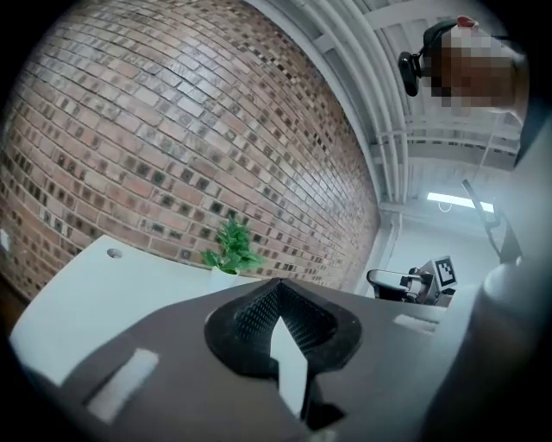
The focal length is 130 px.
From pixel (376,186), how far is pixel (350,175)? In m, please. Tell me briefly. ~1.23m
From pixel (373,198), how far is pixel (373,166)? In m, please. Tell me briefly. ~0.61m
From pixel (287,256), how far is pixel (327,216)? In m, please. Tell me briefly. ~0.50m
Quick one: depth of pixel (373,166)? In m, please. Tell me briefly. It's roughly 1.68m from the lens.
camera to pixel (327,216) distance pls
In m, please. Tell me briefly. Close to 1.07m.
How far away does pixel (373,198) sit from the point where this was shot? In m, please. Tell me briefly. Somewhere near 1.99m.
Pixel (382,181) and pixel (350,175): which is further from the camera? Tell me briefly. It's pixel (382,181).
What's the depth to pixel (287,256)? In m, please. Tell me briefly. About 0.87m from the camera.
